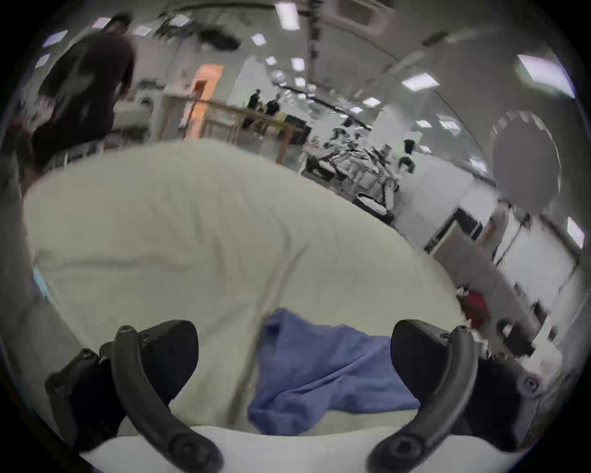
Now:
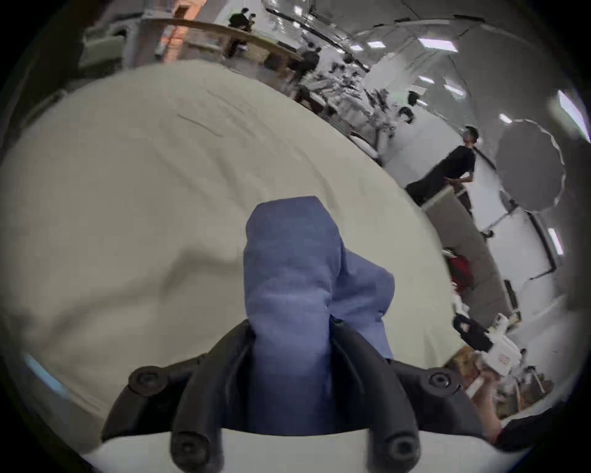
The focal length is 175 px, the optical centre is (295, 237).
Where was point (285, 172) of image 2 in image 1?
[246, 222]
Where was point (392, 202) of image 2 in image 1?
[380, 248]
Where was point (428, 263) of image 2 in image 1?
[427, 303]
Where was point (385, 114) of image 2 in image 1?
[386, 169]
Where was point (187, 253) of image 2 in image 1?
[157, 257]
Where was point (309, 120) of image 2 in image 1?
[297, 184]
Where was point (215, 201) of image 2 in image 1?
[184, 235]
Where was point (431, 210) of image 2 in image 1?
[439, 253]
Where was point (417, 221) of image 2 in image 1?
[418, 265]
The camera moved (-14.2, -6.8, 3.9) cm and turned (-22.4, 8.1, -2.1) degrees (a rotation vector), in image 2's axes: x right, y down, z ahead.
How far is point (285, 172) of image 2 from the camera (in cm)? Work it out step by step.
Same point in image 1: (246, 222)
Lens distortion: small
Corrected for the turn = (246, 222) rotated by (22.4, -8.1, 2.1) degrees = (211, 141)
Parallax in x = 211 - 285 = -74 px
Pixels from centre = 211 - 295 = -84 px
Depth = (focal length * move right - pixels from centre * move ahead) / parallax = (175 * (-14.2) - (-84) * 3.9) / (-74) = (-2485 - (-327.6)) / (-74) = -2157.4 / (-74) = 29.2 cm
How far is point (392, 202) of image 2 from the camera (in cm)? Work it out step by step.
Same point in image 1: (380, 248)
Lens distortion: too large to triangulate
Estimated depth ~ 65.6 cm
